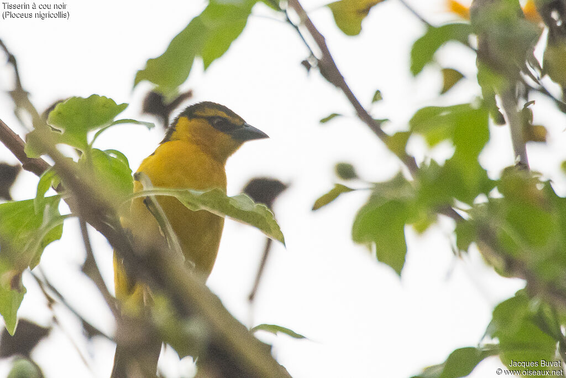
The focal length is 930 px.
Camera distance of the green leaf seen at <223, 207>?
0.357 m
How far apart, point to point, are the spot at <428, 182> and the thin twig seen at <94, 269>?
0.121 m
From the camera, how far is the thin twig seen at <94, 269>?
0.319 m
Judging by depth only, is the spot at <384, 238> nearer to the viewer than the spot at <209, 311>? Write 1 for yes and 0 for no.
0
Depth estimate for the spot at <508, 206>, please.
0.342 m
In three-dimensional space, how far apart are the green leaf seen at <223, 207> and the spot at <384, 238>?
0.064 m
